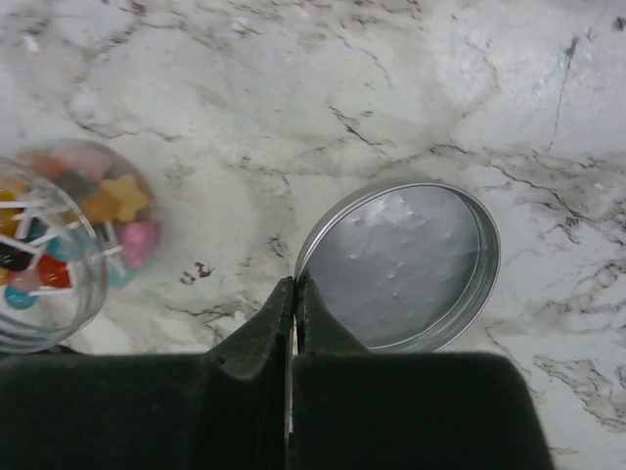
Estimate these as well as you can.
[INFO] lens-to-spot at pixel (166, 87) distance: 0.175 m.
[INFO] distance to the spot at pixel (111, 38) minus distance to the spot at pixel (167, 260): -0.041 m.
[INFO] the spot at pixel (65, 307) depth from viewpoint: 0.234 m.
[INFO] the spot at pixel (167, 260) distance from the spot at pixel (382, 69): 0.147 m.
